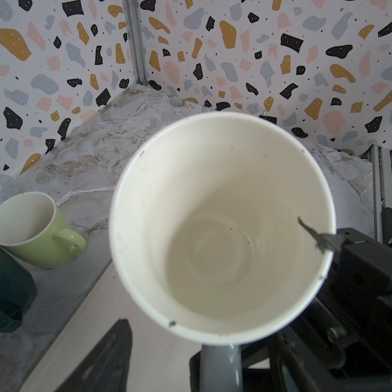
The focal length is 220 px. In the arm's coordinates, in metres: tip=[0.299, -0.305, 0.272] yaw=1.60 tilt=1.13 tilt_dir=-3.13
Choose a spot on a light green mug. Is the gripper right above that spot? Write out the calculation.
Light green mug: at (32, 227)
Going straight down, the gripper lands at: (198, 333)
Gap right in the image ≈ -0.250 m
Gap up in the image ≈ 0.171 m
Image right, in the arm's axes = (cos(yaw), sin(yaw)) = (cos(1.60), sin(1.60)) = (-0.029, 1.000)
Image up, in the arm's axes = (-sin(yaw), cos(yaw)) = (-1.000, -0.029)
Move = gap right · image right + gap up · image up = -0.250 · (-0.029, 1.000) + 0.171 · (-1.000, -0.029) = (-0.164, -0.255) m
Target = tip + move = (0.299, -0.305) + (-0.164, -0.255) = (0.135, -0.560) m
Length of the move = √((-0.164)² + (-0.255)²) = 0.303 m
Lined up (within 0.02 m)? 0.303 ≥ 0.02, so no
